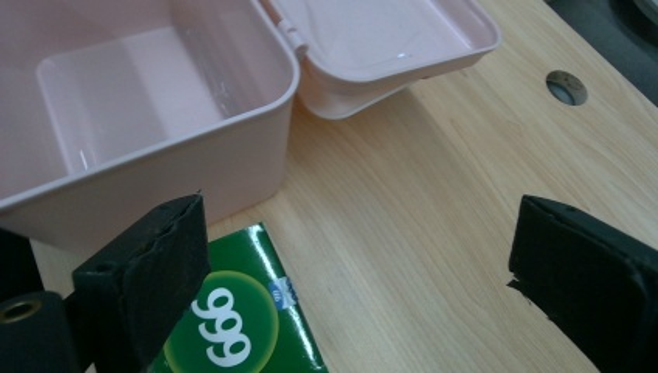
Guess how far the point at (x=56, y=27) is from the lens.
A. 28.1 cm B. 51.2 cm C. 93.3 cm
A. 28.1 cm
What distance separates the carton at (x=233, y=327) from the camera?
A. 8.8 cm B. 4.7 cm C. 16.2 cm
C. 16.2 cm
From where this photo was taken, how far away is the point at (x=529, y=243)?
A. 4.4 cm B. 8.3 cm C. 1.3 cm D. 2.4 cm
B. 8.3 cm
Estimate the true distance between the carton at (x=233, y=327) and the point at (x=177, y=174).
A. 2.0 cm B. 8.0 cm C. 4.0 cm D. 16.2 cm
B. 8.0 cm
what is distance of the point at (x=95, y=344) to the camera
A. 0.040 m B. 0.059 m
B. 0.059 m
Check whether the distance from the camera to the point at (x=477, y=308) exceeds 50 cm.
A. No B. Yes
A. No
